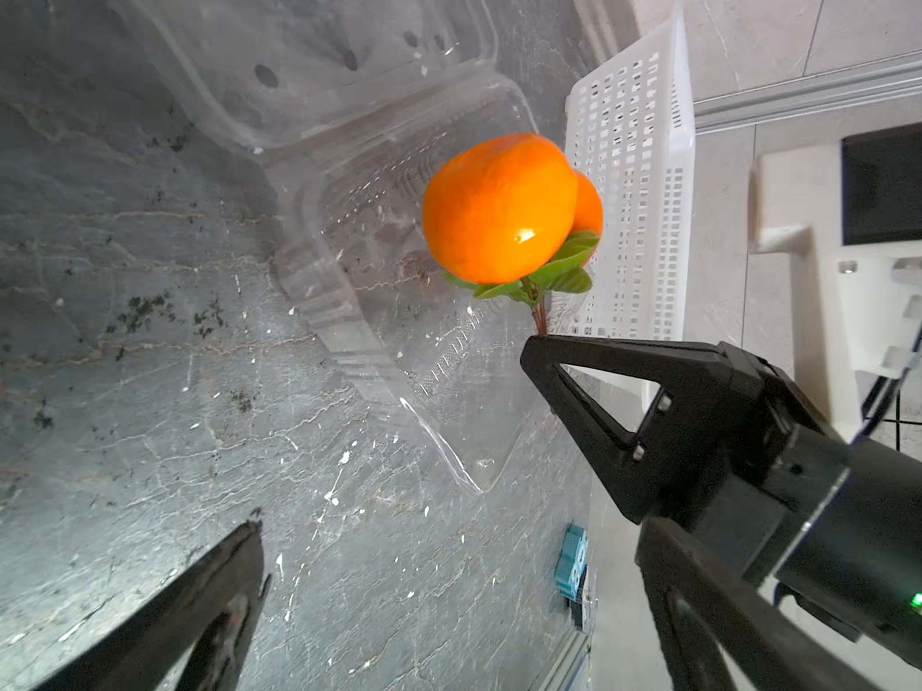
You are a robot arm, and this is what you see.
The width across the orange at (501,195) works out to 6.2 cm.
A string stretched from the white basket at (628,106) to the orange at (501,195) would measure 28.7 cm.
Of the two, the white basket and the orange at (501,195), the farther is the white basket.
